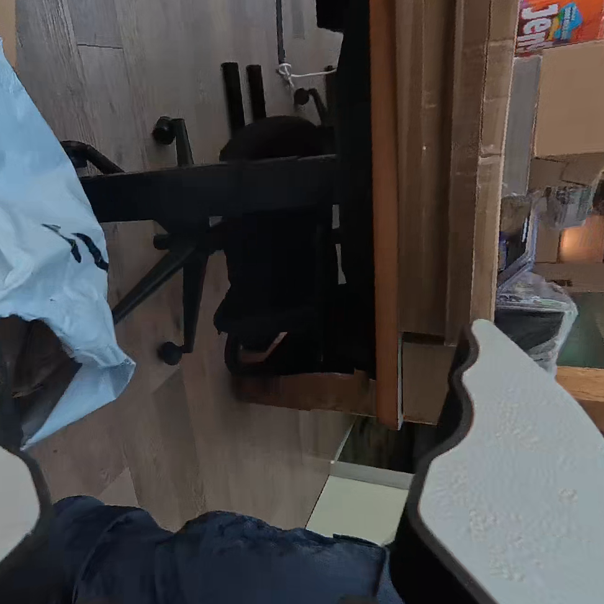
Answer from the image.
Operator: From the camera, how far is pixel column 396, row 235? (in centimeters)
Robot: 67.7cm
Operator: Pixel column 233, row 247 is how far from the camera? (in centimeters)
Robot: 100.6cm
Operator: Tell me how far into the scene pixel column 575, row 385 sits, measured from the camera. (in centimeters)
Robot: 159.0cm
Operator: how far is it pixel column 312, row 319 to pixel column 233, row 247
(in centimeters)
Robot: 23.4cm
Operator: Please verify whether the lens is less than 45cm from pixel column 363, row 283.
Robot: no
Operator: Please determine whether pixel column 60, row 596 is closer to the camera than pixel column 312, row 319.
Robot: yes
